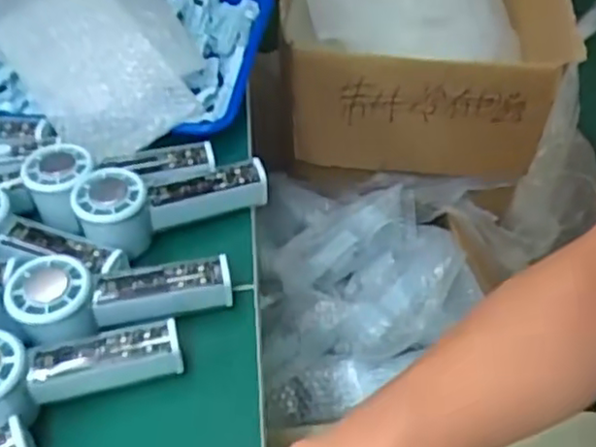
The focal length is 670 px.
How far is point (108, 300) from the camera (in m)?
0.474
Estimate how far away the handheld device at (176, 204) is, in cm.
55.6
